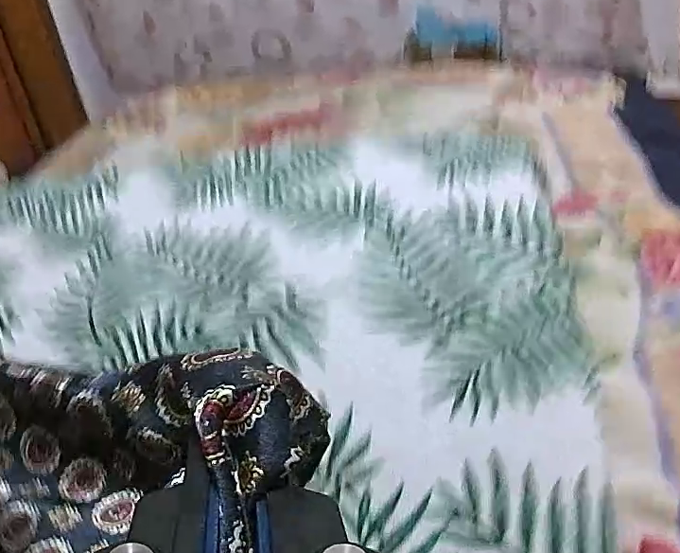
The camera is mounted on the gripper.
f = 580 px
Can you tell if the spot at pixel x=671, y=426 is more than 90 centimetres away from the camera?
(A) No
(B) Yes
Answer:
A
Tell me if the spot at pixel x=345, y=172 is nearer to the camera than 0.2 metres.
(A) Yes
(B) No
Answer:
B
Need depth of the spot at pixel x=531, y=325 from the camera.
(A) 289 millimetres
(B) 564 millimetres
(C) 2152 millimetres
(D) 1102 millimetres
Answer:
A
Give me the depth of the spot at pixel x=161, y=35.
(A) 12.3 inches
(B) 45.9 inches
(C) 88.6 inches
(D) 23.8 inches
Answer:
C
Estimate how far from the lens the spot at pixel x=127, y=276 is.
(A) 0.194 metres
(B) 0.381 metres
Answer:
B
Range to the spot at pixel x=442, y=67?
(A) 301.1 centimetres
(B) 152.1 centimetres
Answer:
B
